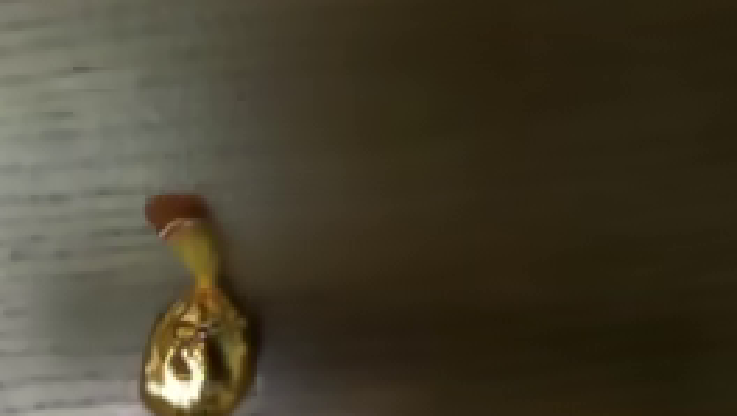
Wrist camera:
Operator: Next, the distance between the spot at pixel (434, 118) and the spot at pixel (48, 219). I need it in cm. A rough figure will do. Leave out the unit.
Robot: 8
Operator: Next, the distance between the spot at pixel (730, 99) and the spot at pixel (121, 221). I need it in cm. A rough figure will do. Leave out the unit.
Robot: 12
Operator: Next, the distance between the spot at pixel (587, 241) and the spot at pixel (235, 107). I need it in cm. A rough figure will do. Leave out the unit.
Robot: 8
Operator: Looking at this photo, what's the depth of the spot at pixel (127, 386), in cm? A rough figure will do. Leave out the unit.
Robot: 18
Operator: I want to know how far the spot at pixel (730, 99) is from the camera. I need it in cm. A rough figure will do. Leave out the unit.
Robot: 19
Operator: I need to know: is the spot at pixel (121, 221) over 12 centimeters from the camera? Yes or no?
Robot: yes
